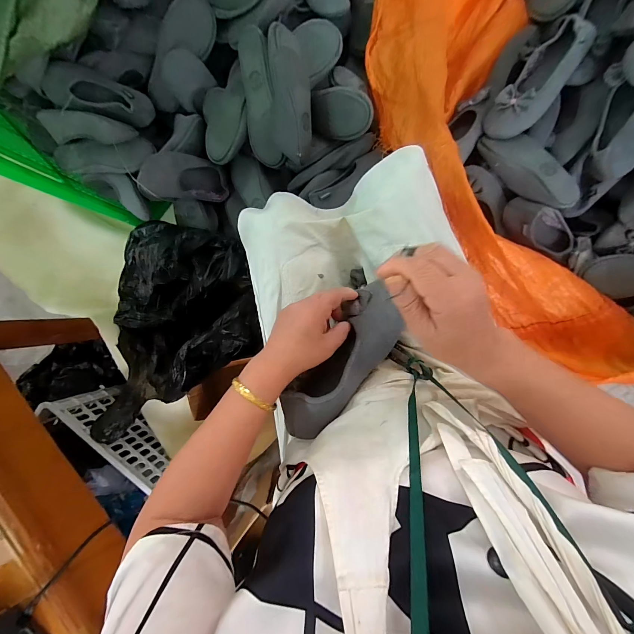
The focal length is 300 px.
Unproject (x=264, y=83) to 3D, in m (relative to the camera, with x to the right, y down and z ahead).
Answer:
(-0.110, -0.486, 0.620)

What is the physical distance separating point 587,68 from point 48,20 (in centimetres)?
109.2

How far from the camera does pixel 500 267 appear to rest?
0.624 meters

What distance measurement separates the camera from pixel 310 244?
454mm

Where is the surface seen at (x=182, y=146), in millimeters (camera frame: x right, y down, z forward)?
(-332, -420, 733)

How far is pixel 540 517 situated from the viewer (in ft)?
0.577

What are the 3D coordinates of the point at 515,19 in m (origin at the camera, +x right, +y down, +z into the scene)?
(0.472, -0.707, 0.707)

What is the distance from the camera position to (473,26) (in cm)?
76.0

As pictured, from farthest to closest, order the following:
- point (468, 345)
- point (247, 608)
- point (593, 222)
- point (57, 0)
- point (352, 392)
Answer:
point (593, 222) → point (57, 0) → point (352, 392) → point (468, 345) → point (247, 608)

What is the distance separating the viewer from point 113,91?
2.105 feet

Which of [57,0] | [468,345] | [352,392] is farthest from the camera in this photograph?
[57,0]

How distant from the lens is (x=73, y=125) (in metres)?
0.651

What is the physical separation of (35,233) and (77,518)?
95.6 centimetres

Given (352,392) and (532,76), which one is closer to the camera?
(352,392)

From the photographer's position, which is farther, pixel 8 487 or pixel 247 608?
pixel 8 487

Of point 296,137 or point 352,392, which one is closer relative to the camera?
point 352,392

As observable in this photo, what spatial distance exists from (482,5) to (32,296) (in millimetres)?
1487

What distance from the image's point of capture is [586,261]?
0.692m

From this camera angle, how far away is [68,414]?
0.739 m

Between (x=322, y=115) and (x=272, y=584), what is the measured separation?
0.803 meters

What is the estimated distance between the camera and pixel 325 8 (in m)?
0.699

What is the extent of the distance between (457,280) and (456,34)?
0.930m

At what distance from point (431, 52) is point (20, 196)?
1.244 metres
